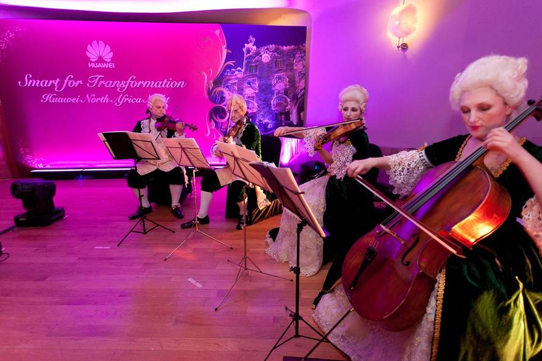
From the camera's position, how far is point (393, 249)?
1.40 m

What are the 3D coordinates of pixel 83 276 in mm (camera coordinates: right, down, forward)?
(-1654, 846, 2616)

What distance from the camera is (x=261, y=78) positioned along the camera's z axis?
19.6ft

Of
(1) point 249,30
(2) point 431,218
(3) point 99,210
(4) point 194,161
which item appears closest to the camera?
(2) point 431,218

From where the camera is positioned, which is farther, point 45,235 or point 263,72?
point 263,72

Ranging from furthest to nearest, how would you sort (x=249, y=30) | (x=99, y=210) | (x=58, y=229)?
(x=249, y=30), (x=99, y=210), (x=58, y=229)

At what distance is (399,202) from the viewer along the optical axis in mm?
1808

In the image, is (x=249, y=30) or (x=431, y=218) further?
(x=249, y=30)

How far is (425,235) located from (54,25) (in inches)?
277

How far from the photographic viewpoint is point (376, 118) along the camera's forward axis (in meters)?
4.13

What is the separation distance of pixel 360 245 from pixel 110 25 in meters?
6.31

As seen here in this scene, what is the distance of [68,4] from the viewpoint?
5660 mm

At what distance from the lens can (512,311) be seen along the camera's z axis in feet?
3.88

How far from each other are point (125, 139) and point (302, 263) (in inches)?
89.9

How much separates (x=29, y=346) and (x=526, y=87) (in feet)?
9.97

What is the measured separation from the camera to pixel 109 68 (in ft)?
19.1

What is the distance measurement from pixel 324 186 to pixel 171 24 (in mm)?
4897

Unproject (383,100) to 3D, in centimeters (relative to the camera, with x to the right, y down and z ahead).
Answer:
(151, -107, 402)

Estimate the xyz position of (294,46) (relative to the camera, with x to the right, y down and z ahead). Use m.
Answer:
(0.45, -2.60, 5.77)

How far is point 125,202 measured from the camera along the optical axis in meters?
4.59

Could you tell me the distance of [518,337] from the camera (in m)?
1.19

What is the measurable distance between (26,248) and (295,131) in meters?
3.04
